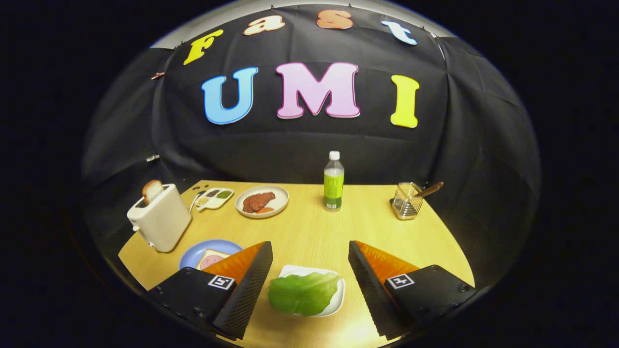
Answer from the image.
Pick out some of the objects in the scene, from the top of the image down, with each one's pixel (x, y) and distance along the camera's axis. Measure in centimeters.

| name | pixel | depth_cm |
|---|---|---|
| colorful foam letter | [338, 80] | 53.8 |
| colorful foam letter | [406, 87] | 52.4 |
| colorful foam letter | [215, 112] | 61.3 |
| green bottle | [334, 171] | 45.5 |
| white round plate | [281, 201] | 58.6 |
| brown meat piece | [256, 202] | 54.0 |
| white divided sauce dish | [203, 202] | 54.7 |
| metal wire basket | [405, 206] | 43.5 |
| blue plate | [191, 257] | 27.2 |
| green lettuce leaf | [309, 295] | 21.9 |

